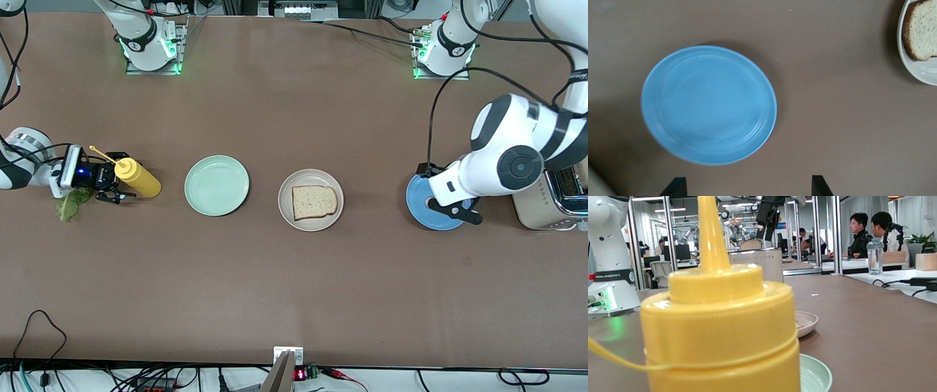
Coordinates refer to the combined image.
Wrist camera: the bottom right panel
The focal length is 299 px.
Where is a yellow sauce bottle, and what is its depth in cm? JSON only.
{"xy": [721, 384], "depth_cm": 9.7}
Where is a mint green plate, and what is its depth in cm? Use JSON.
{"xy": [817, 384], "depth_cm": 36.3}
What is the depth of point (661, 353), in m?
0.10
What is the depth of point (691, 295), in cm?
9.9
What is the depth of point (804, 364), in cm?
41.2
